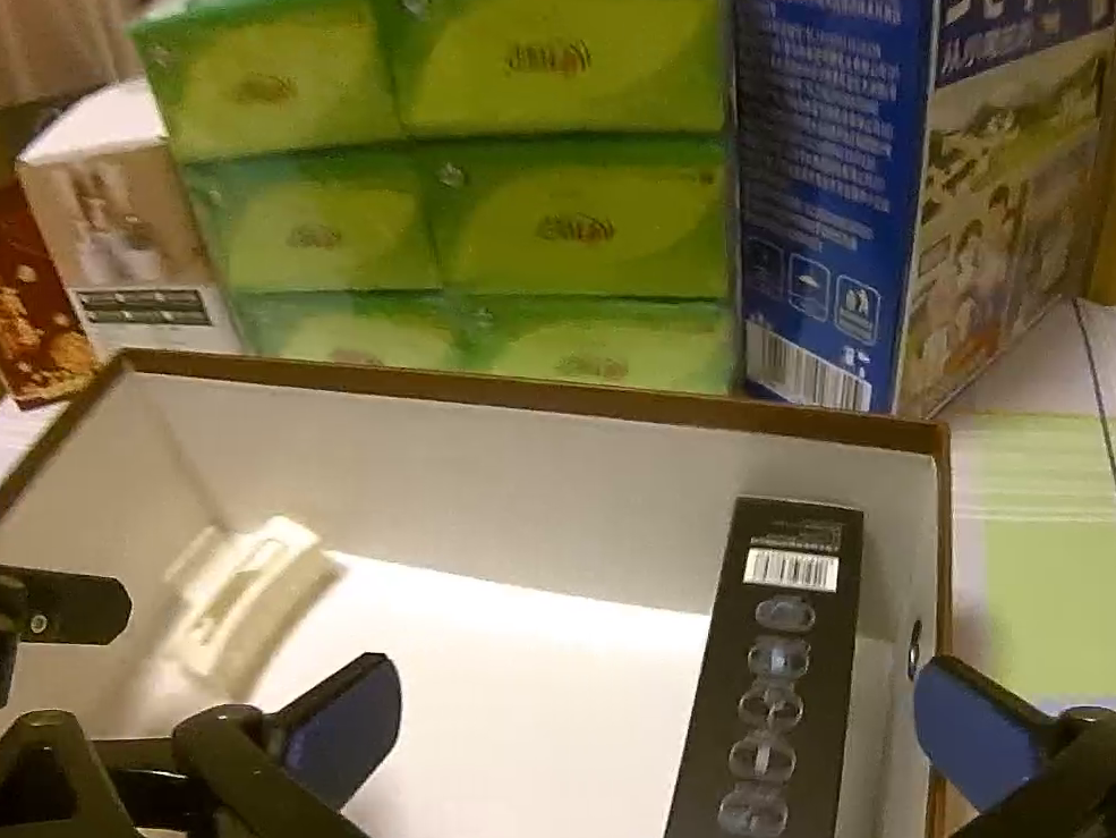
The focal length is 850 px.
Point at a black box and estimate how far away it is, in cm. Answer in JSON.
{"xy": [758, 789], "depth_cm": 19.4}
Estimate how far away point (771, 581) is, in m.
0.240
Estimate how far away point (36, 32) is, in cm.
109.7
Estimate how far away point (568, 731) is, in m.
0.288
